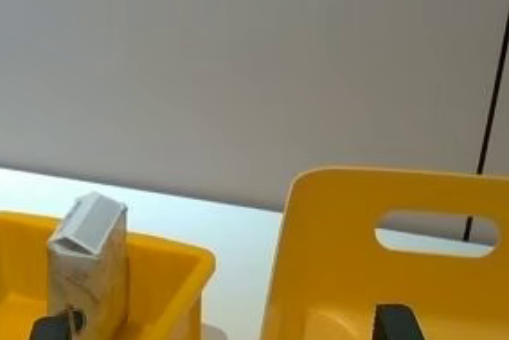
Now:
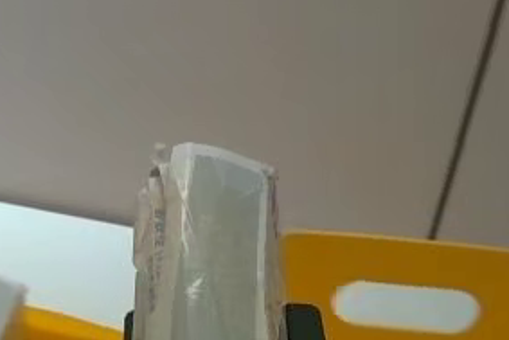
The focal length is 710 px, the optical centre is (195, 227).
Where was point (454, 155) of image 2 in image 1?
[483, 121]
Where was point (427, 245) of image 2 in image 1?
[451, 177]
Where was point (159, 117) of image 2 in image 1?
[233, 102]
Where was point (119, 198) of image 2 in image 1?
[201, 176]
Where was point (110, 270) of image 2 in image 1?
[193, 230]
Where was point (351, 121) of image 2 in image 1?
[393, 96]
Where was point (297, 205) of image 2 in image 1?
hidden
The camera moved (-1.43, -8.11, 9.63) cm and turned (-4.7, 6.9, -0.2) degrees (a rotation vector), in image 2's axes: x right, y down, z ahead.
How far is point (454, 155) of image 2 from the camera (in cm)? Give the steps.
Same point in image 1: (483, 121)
Lens distortion: small
Corrected for the turn = (483, 121) rotated by (4.7, -6.9, 0.2) degrees = (392, 67)
Shift in y = 67 - 155 = -88 px
Pixels from centre = 67 - 227 = -160 px
Depth = (focal length · move down - pixels from centre · move ahead) / shift = (710 · (-8.11) - (-160) · 9.63) / (-88) = (-5758.1 - (-1540.8)) / (-88) = -4217.3 / (-88) = 47.9 cm
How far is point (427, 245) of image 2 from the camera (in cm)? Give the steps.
Same point in image 1: (451, 177)
Lens distortion: small
Corrected for the turn = (451, 177) rotated by (4.7, -6.9, 0.2) degrees = (360, 121)
Shift in y = 121 - 245 = -124 px
Pixels from centre = 121 - 227 = -106 px
Depth = (focal length · move down - pixels from centre · move ahead) / shift = (710 · (-8.11) - (-106) · 9.63) / (-124) = (-5758.1 - (-1020.78)) / (-124) = -4737.32 / (-124) = 38.2 cm
